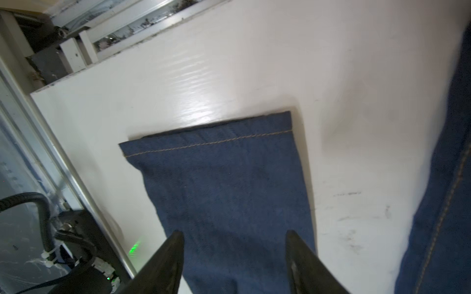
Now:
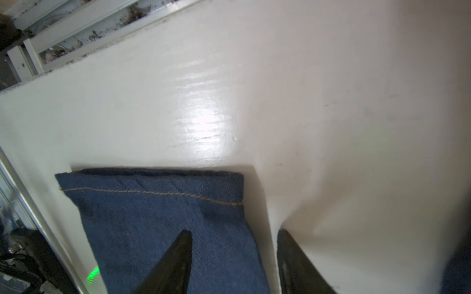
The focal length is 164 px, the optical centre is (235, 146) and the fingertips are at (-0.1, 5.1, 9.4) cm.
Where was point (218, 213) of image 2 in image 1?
[270, 147]
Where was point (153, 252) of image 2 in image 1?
[207, 199]
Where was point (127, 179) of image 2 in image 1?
[191, 134]
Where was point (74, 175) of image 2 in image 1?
[138, 140]
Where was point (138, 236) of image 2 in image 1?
[194, 187]
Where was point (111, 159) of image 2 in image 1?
[168, 123]
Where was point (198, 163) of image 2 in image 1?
[249, 111]
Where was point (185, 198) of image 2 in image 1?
[241, 141]
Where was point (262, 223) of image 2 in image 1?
[303, 150]
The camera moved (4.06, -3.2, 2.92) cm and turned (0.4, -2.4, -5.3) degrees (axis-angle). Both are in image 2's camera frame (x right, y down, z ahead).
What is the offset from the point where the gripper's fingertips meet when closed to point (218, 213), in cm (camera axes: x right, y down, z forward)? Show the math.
Same point in image 1: (270, 147)
Lens distortion: small
Without the rotation = (270, 147) rotated by (-0.4, 2.4, 5.3) degrees = (277, 152)
Parallax in y = 152 − 213 = -61 px
Pixels from centre = 152 − 146 = 6 px
Depth = (focal length × move down − pixels from centre × move ahead) ÷ parallax = (164 × (-3.2) − 6 × 2.92) ÷ (-61) = (-524.8 − 17.52) ÷ (-61) = -542.32 ÷ (-61) = 8.9 cm
Right of the camera ≈ -0.9 cm
Down from the camera ≈ 3.4 cm
From the fingertips = (right, down, depth) − fingertips = (-0.9, 3.4, 8.9) − (-0.1, 5.1, 9.4) = (-0.8, -1.7, -0.5) cm
Is that point where the fingertips would close? maybe
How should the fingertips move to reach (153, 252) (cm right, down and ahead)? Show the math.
Same point in image 1: (207, 199)
Lens distortion: small
Without the rotation = (207, 199) rotated by (-0.4, 2.4, 5.3) degrees = (209, 197)
Parallax in x = 209 − 153 = 56 px
Pixels from centre = 209 − 235 = -26 px
Depth = (focal length × move right − pixels from centre × move ahead) ÷ parallax = (164 × 4.06 − (-26) × 2.92) ÷ 56 = (665.84 − (-75.92)) ÷ 56 = 741.76 ÷ 56 = 13.2 cm
Right of the camera ≈ -6.6 cm
Down from the camera ≈ 8.0 cm
From the fingertips = (right, down, depth) − fingertips = (-6.6, 8.0, 13.2) − (-0.1, 5.1, 9.4) = (-6.5, 2.9, 3.8) cm
Is that point where the fingertips would close? no
